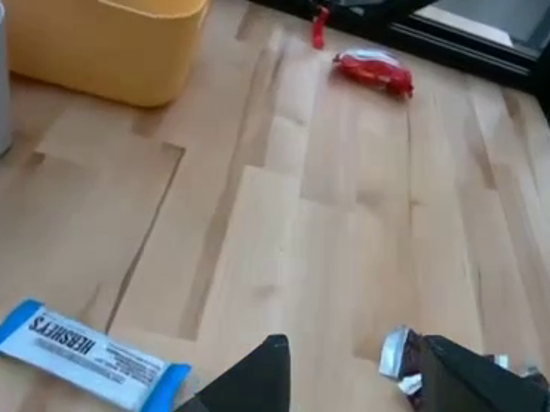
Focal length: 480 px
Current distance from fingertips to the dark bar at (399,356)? 17.6 cm.
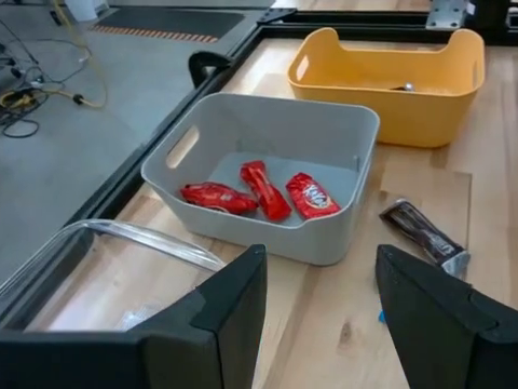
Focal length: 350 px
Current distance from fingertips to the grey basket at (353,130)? 25.5 cm.
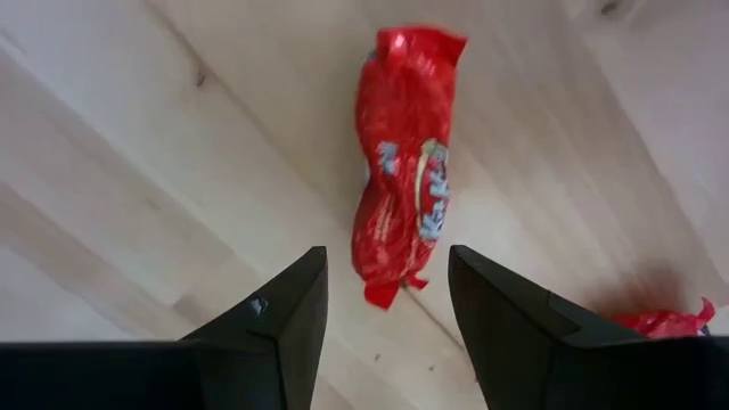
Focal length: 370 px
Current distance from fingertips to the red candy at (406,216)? 1.5 cm.
